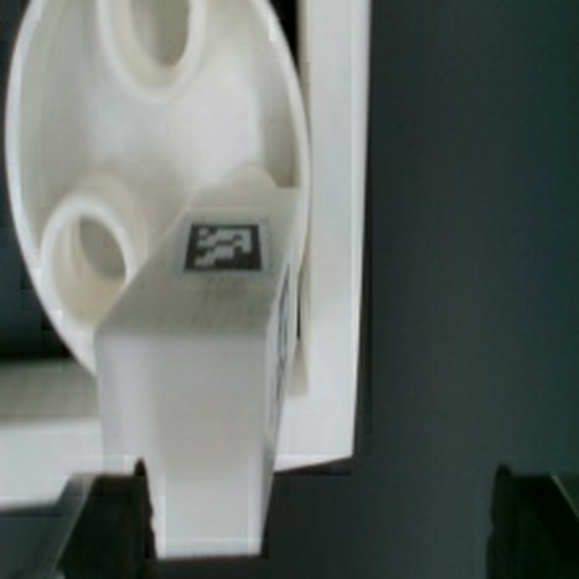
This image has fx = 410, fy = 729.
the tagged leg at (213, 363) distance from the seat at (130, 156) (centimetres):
9.3
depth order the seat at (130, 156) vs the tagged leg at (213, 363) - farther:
seat
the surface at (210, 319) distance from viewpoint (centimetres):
9.1
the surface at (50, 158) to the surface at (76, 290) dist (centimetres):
3.0
